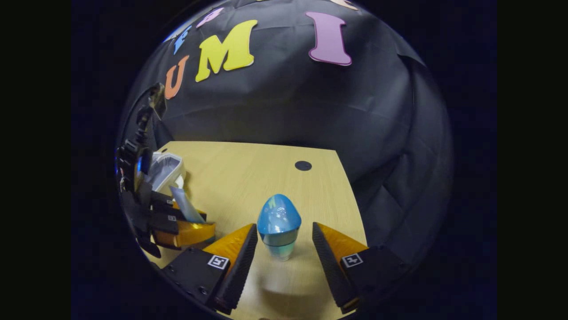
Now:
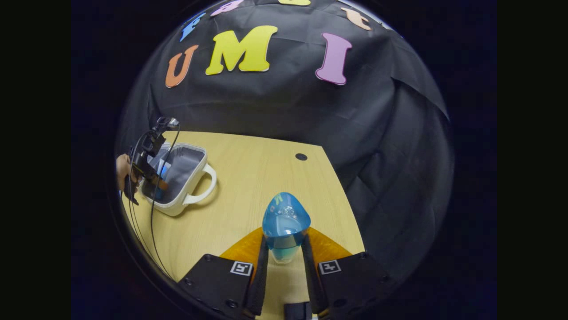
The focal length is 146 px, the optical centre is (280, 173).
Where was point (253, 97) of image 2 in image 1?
[242, 96]
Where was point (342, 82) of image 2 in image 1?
[347, 61]
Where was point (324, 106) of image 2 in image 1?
[330, 97]
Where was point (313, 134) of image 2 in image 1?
[326, 135]
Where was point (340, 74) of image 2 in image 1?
[341, 52]
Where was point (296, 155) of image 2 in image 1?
[297, 164]
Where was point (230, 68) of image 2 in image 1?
[216, 70]
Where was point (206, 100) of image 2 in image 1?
[198, 107]
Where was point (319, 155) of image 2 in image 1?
[330, 162]
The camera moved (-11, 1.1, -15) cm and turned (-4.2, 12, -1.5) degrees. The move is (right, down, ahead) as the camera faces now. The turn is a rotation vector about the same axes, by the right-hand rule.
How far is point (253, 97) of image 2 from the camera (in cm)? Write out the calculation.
In image 1: (242, 96)
Lens distortion: too large to triangulate
Depth by eye ≈ 56.8 cm
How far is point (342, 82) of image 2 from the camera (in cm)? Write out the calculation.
In image 1: (347, 61)
Lens distortion: too large to triangulate
Depth by eye ≈ 48.8 cm
